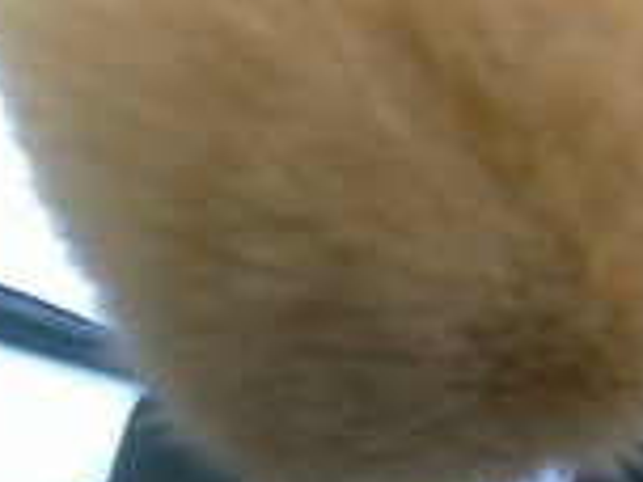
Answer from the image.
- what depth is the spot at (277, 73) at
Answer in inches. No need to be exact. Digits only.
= 2
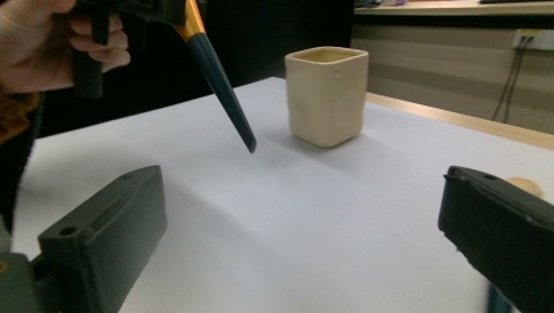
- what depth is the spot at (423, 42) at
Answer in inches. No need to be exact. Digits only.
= 53
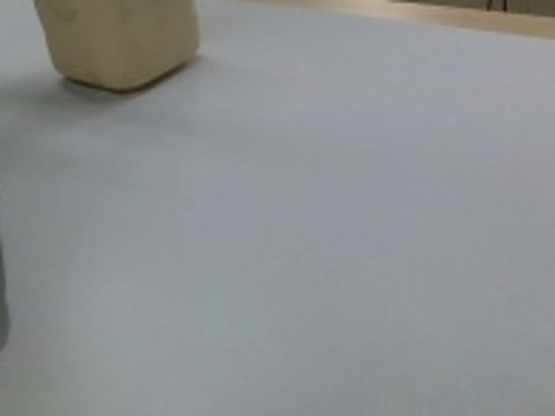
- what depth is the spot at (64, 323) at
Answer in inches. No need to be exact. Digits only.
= 9
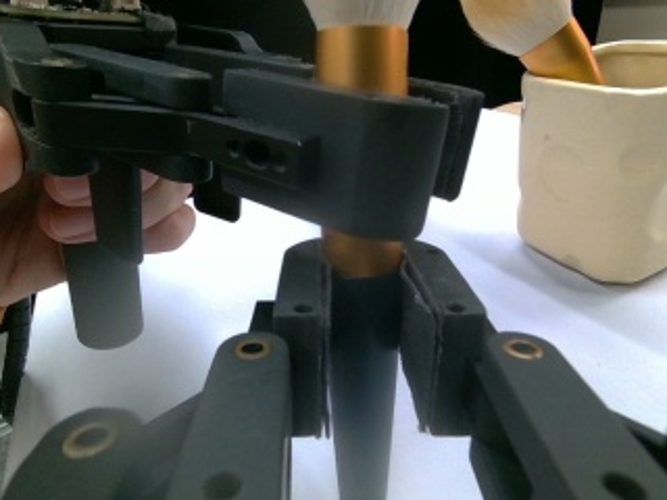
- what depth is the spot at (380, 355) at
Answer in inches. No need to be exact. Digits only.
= 3
